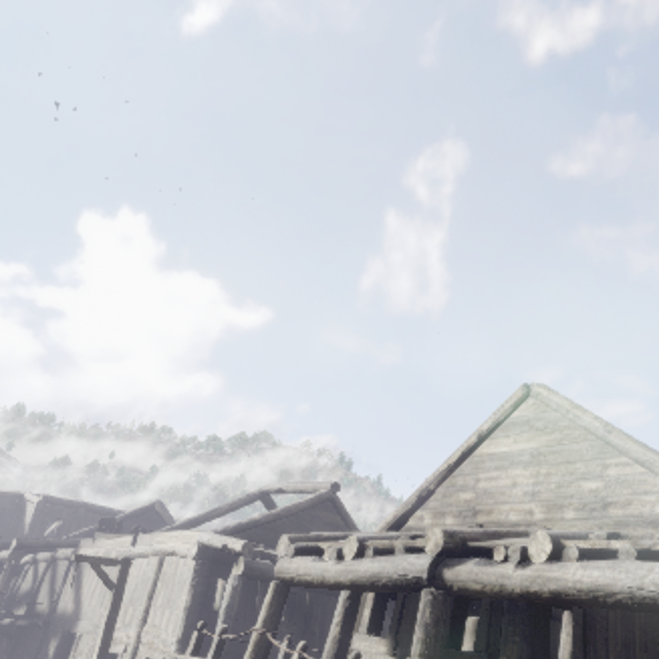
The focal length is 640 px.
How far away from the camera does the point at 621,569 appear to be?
299 inches

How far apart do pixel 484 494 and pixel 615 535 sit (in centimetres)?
393

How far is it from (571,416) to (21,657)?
2423cm

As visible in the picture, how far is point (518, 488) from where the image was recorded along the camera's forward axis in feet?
40.1

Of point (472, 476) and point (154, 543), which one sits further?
point (154, 543)

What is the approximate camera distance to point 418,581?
9.86 m

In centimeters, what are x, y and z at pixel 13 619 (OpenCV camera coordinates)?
(-1274, 1213, 2718)

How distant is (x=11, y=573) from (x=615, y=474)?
2283cm

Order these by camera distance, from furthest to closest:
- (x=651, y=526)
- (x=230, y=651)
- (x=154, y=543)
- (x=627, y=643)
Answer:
(x=154, y=543) → (x=230, y=651) → (x=651, y=526) → (x=627, y=643)

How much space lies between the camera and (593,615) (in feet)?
32.2

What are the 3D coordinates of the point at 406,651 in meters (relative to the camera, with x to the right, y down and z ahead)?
(1.55, 6.42, 12.26)

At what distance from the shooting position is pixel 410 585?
32.9 feet

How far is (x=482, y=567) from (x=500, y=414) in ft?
15.0

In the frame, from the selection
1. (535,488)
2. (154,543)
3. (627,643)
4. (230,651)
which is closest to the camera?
(627,643)

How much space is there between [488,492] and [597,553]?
4290 millimetres

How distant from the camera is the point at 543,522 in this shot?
1146 cm

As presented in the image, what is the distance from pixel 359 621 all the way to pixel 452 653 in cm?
302

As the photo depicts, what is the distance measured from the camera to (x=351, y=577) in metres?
11.2

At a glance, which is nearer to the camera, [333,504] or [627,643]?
[627,643]

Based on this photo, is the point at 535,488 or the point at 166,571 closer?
the point at 535,488

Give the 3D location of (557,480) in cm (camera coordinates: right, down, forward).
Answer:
(429, 293, 1156)

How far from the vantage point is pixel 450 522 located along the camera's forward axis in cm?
1335

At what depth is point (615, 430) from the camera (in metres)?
11.0
